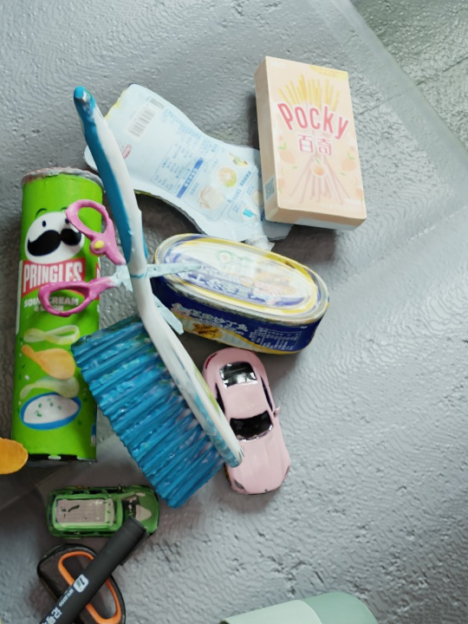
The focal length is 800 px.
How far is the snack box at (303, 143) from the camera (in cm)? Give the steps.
Endpoints: (303, 62), (316, 227)
Physical span ≈ 14.6 cm
Span in pixels = √((316 − 303)² + (227 − 62)²) = 166 px
Distance from the camera = focal length × physical span / span in pixels = 800 × 14.6 / 166 = 70.4 cm
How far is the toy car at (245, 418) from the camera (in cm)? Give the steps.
Endpoints: (229, 347), (264, 493)
Physical span ≈ 12.4 cm
Span in pixels = √((264 − 229)² + (493 − 347)²) = 150 px
Distance from the camera = focal length × physical span / span in pixels = 800 × 12.4 / 150 = 66.1 cm
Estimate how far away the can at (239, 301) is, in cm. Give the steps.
Endpoints: (152, 258), (327, 309)
Physical span ≈ 15.2 cm
Span in pixels = √((327 − 152)² + (309 − 258)²) = 182 px
Distance from the camera = focal length × physical span / span in pixels = 800 × 15.2 / 182 = 66.8 cm
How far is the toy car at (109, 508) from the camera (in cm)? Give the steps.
Endpoints: (46, 514), (160, 510)
Physical span ≈ 9.0 cm
Span in pixels = √((160 − 46)² + (514 − 510)²) = 114 px
Distance from the camera = focal length × physical span / span in pixels = 800 × 9.0 / 114 = 63.2 cm
